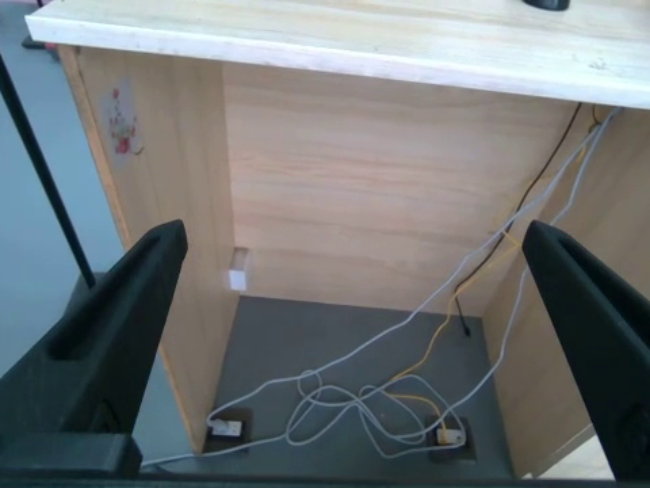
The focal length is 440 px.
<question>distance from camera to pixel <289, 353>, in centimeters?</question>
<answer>Close to 126.7 cm.</answer>
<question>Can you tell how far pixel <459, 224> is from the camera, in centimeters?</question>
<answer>About 113.9 cm.</answer>
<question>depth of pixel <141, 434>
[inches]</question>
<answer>That's 42.3 in.</answer>
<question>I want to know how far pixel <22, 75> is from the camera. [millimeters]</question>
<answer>Roughly 2161 mm.</answer>
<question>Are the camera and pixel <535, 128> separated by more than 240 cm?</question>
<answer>no</answer>
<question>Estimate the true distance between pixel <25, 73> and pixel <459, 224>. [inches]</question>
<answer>Looks like 85.6 in.</answer>
